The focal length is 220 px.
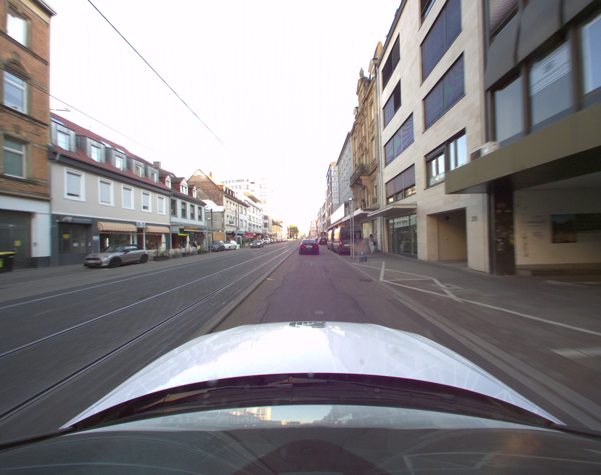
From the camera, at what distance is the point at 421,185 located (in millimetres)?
13057

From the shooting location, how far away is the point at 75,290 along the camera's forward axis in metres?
7.12

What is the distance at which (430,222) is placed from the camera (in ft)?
41.4

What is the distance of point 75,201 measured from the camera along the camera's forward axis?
52.5ft

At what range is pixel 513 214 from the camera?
7991mm

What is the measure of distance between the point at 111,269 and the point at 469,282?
18.6 m

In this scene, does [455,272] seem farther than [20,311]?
Yes

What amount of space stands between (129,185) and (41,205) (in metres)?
7.47

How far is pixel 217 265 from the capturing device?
13.1 metres

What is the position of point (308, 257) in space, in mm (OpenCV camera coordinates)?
(353, 1712, 18211)

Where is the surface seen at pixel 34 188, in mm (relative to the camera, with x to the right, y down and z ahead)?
(-16304, -2856, 13558)

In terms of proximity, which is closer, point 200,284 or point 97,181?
point 200,284

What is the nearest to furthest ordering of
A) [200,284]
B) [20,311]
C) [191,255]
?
[20,311] < [200,284] < [191,255]

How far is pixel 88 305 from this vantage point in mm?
5182

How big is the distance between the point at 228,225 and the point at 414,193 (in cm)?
3878

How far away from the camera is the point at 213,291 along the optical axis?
640cm

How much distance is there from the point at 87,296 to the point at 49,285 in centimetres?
506

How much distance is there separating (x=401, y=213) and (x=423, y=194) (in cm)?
313

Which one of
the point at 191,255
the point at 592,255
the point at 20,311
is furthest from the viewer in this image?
the point at 191,255

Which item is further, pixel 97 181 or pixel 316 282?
pixel 97 181

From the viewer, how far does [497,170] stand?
19.9 ft

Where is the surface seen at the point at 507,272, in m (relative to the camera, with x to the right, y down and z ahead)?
(7.19, 1.26, 7.97)

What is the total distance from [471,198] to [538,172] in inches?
81.0
